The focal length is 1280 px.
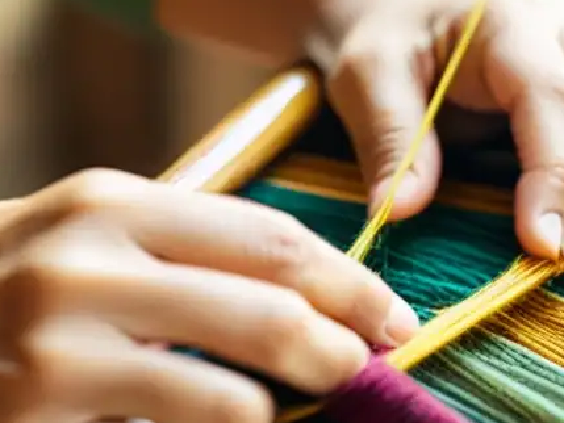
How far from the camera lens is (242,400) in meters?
0.45

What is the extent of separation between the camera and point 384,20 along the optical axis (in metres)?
0.66

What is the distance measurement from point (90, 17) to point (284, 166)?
141 centimetres

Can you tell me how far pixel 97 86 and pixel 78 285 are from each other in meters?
1.64

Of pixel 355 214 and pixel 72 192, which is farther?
pixel 355 214

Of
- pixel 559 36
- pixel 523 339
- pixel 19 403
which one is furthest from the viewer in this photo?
pixel 559 36

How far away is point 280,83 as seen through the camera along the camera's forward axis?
2.18 feet

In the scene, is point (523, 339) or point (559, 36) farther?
point (559, 36)

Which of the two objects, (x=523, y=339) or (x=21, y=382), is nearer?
(x=21, y=382)

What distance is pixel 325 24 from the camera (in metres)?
0.69

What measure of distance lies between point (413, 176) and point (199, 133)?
1.46 meters

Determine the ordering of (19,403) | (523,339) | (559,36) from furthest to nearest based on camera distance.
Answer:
(559,36), (523,339), (19,403)

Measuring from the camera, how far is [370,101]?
2.05ft

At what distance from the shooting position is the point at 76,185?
18.8 inches

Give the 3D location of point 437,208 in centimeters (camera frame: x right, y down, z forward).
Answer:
(7, 0, 61)

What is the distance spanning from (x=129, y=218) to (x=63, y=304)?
0.04m

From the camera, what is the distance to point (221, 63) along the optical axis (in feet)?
6.43

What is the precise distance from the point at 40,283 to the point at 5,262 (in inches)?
0.8

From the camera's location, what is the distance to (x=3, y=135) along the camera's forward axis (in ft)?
6.54

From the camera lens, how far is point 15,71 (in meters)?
1.98

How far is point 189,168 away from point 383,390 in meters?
0.16

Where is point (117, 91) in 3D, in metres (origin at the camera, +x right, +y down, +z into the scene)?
(-0.26, -0.19, 2.06)

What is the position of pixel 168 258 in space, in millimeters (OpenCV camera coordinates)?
(-41, 17, 472)
